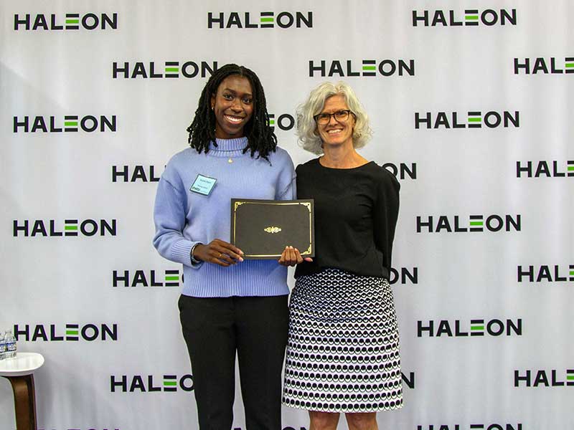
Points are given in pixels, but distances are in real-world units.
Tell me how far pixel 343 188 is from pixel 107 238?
152 centimetres

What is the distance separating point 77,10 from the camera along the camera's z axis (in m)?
3.14

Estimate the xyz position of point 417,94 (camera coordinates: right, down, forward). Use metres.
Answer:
(0.68, -0.63, 3.10)

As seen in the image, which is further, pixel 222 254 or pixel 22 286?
pixel 22 286

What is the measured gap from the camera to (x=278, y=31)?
3.11m

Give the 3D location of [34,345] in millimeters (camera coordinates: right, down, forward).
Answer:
(-1327, 687, 3119)

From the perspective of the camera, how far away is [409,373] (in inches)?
122

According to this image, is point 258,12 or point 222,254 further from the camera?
point 258,12

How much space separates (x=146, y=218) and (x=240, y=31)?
1.10 m

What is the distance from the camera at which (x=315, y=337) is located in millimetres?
2125

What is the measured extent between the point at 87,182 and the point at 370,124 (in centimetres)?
151

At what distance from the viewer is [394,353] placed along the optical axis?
86.0 inches

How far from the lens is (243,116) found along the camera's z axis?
2088 millimetres

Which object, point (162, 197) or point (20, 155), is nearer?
point (162, 197)

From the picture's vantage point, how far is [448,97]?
10.2 ft

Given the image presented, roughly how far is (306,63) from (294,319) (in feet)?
4.97

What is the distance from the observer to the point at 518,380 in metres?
3.10

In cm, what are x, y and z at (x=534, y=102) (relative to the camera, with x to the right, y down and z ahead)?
(129, -59, 310)

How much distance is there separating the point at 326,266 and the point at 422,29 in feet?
5.38

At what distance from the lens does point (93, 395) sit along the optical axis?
3.14 m

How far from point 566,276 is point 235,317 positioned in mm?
1966
